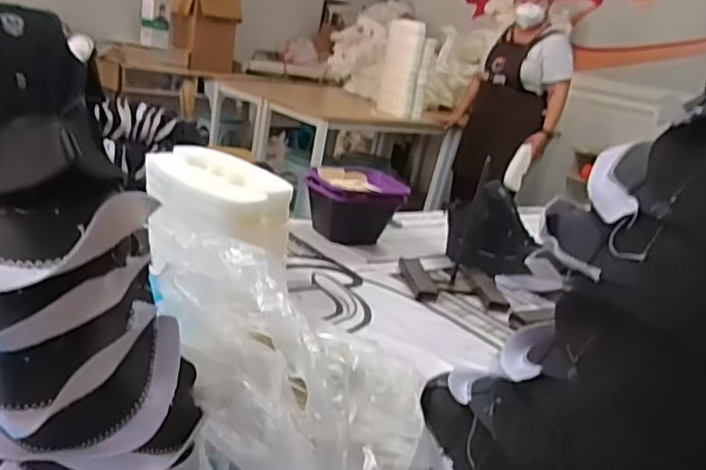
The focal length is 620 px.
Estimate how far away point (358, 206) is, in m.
1.289
